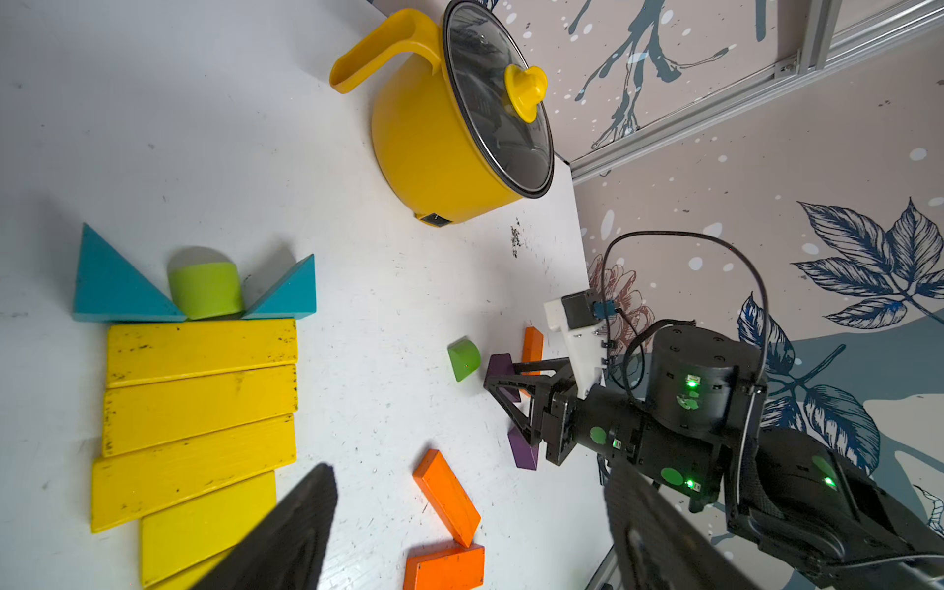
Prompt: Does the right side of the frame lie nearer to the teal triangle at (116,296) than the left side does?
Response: no

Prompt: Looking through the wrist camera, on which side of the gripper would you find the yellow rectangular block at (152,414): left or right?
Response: left

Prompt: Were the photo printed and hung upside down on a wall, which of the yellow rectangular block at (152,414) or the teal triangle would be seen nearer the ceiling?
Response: the yellow rectangular block

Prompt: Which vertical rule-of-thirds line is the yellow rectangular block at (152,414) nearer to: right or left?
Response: left

